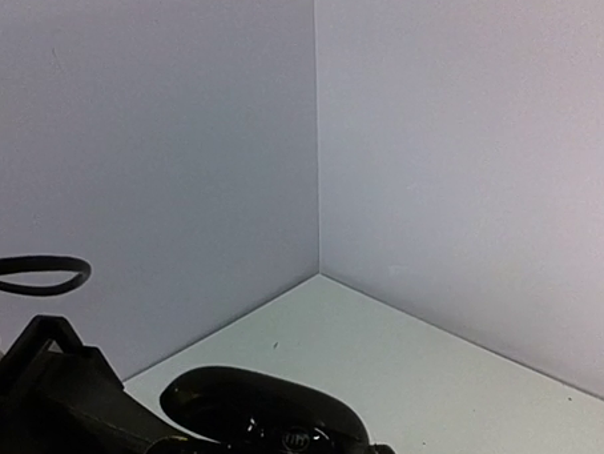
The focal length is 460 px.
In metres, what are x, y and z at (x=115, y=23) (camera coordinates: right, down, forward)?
(-0.207, -0.229, 0.449)

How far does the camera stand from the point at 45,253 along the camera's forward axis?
18.18 inches

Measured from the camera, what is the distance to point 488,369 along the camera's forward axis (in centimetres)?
59.5

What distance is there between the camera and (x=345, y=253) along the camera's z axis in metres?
0.803

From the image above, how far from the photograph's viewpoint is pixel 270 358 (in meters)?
0.638

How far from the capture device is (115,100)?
0.479 meters

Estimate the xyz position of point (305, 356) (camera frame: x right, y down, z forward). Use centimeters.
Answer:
(0.5, 18.6, 64.1)

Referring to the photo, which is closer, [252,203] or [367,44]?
[367,44]

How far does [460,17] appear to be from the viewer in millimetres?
518

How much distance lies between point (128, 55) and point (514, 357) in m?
0.669

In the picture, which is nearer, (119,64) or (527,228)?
(119,64)

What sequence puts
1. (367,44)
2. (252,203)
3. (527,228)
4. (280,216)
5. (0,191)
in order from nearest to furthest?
(0,191)
(527,228)
(367,44)
(252,203)
(280,216)

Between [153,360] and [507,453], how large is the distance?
1.611 ft

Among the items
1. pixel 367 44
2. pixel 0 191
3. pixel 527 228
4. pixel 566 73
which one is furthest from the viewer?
pixel 367 44

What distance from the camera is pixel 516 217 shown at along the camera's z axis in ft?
1.839

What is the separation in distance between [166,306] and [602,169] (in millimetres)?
591

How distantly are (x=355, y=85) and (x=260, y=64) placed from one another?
150 mm

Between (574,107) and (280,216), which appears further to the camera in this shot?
(280,216)

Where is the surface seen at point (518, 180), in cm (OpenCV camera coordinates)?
(27.7, -6.1, 54.2)

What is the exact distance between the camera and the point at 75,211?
478mm

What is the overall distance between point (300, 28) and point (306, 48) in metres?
0.035

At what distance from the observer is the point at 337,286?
0.809 m

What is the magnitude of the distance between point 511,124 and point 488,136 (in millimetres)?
37
